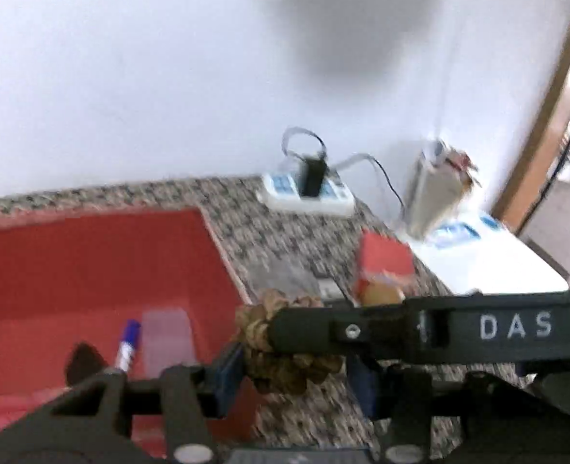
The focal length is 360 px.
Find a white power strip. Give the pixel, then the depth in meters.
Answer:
(333,204), 0.640 meters

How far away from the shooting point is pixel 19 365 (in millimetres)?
268

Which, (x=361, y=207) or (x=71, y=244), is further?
(x=361, y=207)

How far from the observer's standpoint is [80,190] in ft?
1.817

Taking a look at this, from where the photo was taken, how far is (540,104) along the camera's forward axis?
1095mm

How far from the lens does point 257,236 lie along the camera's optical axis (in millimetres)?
556

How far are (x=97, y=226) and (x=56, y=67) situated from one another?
0.335 meters

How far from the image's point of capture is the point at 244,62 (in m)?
0.588

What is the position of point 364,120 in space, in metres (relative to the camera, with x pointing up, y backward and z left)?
(0.257, -0.787, -0.179)

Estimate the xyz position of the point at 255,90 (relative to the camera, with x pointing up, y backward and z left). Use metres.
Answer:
(0.261, -0.631, 0.056)

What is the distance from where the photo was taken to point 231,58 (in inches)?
22.55

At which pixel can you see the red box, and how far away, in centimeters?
(62, 269), 31.1 centimeters

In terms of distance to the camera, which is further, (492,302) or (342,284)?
(342,284)

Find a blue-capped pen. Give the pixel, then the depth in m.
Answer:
(127, 344), 0.320 m

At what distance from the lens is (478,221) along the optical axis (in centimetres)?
117.8

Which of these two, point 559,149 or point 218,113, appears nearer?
point 218,113

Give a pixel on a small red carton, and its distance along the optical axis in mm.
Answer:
[384, 256], 506 mm

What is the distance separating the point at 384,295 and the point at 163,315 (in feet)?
0.832

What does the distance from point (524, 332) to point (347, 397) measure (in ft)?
1.052

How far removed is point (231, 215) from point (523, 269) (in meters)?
0.949

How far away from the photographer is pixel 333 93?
0.708 metres
